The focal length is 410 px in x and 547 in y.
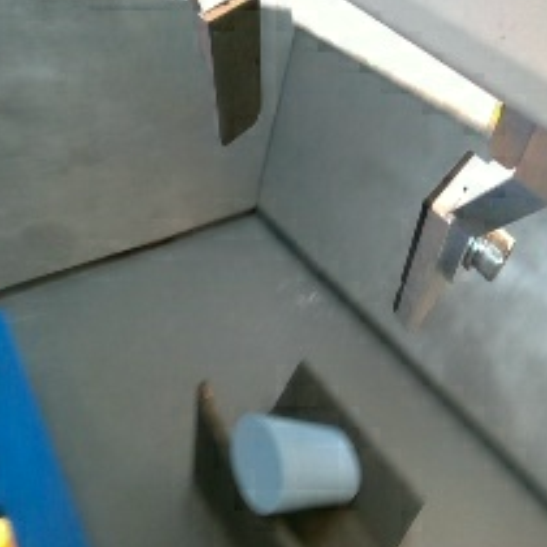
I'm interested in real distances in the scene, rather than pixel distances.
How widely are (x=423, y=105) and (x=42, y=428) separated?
0.449 m

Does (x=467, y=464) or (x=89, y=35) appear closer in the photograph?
(x=467, y=464)

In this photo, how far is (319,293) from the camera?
45.8 cm

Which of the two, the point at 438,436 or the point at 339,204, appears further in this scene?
the point at 339,204

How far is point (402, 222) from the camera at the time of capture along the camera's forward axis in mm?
445

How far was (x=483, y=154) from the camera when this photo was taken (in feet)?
1.416

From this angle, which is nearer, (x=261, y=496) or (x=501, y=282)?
(x=261, y=496)

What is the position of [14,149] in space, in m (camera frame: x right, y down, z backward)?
(-0.236, -0.084, -0.379)

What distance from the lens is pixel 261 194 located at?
536 mm

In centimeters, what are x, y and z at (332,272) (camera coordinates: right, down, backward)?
(6.7, -0.1, -46.1)

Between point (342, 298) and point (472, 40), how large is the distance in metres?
0.398

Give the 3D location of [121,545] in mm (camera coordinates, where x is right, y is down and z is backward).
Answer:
(-95, 128, -254)

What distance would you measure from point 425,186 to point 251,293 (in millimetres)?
212

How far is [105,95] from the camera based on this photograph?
16.97 inches

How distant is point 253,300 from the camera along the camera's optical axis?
1.406 ft

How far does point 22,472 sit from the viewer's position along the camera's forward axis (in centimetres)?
22.2

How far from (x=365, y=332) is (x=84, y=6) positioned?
15.18 inches

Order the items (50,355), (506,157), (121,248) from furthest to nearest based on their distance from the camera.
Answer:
(121,248), (50,355), (506,157)

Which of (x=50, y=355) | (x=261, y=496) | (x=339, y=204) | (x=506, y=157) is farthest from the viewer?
(x=339, y=204)

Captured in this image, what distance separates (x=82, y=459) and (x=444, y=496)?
0.275 metres

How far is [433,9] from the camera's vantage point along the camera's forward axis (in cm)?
6.9

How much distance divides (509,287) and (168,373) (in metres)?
0.323

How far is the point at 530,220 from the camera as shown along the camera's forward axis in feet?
1.289
